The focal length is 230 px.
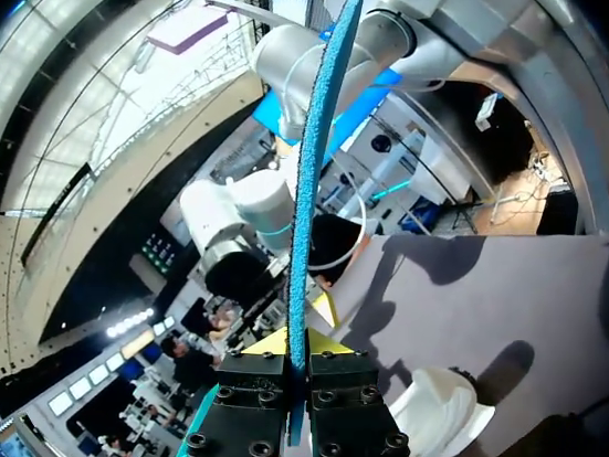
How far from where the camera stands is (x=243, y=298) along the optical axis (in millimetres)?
291

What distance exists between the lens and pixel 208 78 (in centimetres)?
448.9

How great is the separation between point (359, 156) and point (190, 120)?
401.4cm

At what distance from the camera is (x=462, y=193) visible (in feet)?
5.415

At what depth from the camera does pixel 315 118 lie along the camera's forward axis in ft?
0.232

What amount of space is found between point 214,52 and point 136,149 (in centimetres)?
295.7

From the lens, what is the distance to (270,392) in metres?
0.064

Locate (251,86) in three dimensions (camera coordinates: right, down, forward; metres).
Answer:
(-1.354, -3.739, 5.205)

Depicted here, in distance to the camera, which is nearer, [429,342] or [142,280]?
[429,342]

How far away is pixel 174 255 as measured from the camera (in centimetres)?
518.6

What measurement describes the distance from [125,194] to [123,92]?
9.140ft

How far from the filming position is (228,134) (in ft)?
19.119

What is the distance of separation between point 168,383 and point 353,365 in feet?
20.282

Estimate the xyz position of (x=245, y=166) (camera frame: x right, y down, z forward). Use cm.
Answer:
(-157.1, -169.9, 603.7)

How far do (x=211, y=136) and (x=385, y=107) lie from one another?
4.492 meters

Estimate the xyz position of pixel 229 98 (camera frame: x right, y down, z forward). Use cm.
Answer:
(-186.6, -331.0, 504.8)

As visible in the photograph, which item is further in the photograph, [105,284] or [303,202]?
[105,284]

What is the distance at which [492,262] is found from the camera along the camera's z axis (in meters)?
0.320

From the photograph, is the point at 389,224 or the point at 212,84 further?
the point at 212,84

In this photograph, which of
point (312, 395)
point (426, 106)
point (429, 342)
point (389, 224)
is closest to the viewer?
point (312, 395)

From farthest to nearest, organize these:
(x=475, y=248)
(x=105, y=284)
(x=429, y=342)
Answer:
1. (x=105, y=284)
2. (x=475, y=248)
3. (x=429, y=342)

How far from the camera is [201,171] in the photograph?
569.6cm

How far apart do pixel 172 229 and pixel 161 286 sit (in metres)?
1.493
